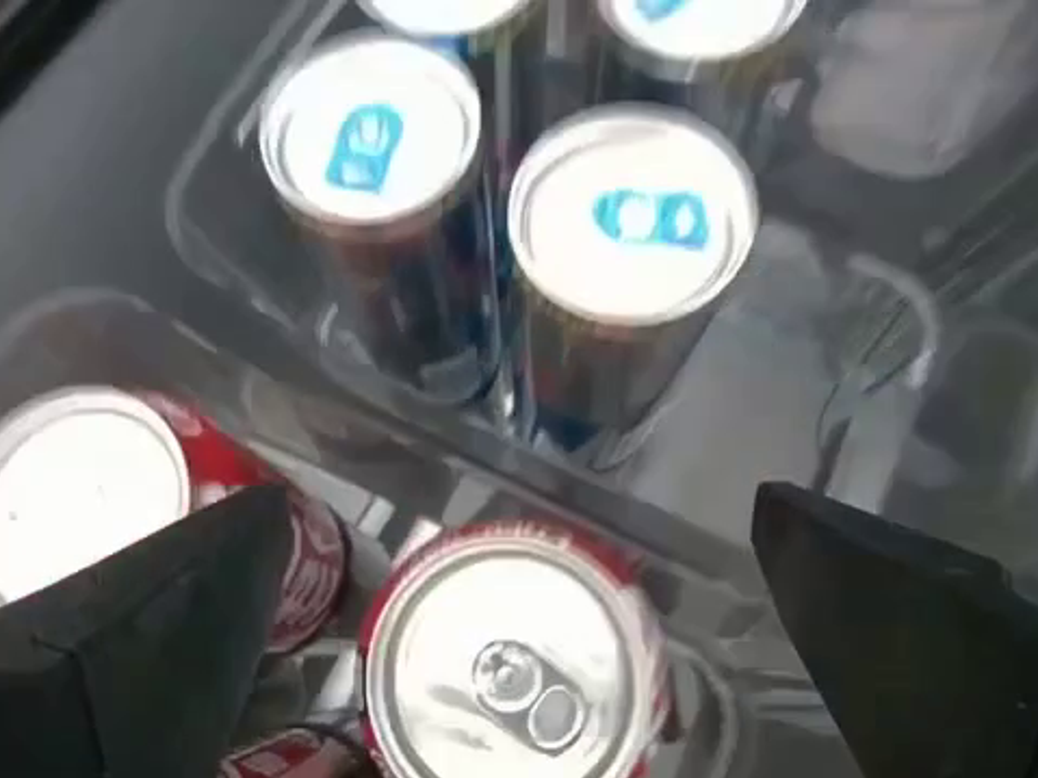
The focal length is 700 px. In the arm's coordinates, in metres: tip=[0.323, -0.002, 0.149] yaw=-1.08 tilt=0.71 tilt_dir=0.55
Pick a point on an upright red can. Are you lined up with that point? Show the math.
Upright red can: at (514, 659)
Where the gripper would land, going straight down: (525, 548)
Gap right in the image ≈ -0.003 m
Gap up in the image ≈ -0.020 m
Image right, in the arm's axes = (cos(yaw), sin(yaw)) = (cos(-1.08), sin(-1.08)) = (0.471, -0.882)
Image up, in the arm's axes = (-sin(yaw), cos(yaw)) = (0.882, 0.471)
Move = gap right × image right + gap up × image up = -0.003 × (0.471, -0.882) + (-0.020) × (0.882, 0.471) = (-0.019, -0.007) m
Goal = tip + move = (0.323, -0.002) + (-0.019, -0.007) = (0.304, -0.009) m
Distance to move = √((-0.019)² + (-0.007)²) = 0.02025 m
Lined up (within 0.02 m)? 0.02025 ≥ 0.02, so no
